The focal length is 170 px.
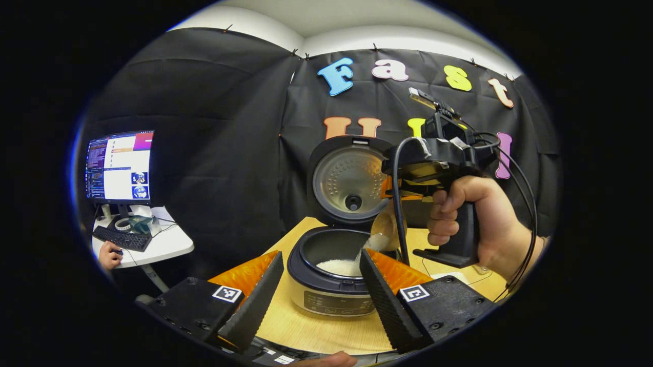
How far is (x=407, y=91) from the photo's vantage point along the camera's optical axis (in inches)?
26.83

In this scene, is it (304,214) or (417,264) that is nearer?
(417,264)

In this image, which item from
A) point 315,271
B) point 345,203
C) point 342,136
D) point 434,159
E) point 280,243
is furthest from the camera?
point 280,243

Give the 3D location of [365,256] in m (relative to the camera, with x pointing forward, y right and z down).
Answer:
(0.128, 0.035, 0.073)

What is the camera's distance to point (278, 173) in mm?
978

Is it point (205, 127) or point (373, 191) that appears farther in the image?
point (205, 127)

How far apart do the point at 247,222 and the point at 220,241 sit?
216 mm

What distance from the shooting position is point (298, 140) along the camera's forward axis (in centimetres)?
90.5

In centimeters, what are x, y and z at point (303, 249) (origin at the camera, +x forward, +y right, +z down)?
(26.2, -4.1, 13.2)

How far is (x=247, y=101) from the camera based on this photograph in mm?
744

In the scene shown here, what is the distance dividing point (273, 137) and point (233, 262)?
92.0 cm

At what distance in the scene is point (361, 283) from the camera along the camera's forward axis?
185 mm

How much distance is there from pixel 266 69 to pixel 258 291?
1.197 metres

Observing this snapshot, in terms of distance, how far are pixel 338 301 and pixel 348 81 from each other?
43.91 inches

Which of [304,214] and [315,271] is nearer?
[315,271]

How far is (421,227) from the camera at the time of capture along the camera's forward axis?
731 mm

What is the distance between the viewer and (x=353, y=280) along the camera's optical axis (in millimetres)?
189

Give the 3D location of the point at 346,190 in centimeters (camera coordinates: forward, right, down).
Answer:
(36.9, 4.6, 1.9)

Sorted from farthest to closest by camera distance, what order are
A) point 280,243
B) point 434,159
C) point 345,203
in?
point 280,243
point 345,203
point 434,159

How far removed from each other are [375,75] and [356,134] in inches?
18.62

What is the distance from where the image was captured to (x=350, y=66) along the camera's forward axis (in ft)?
2.618

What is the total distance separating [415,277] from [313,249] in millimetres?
274

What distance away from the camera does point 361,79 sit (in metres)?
0.787
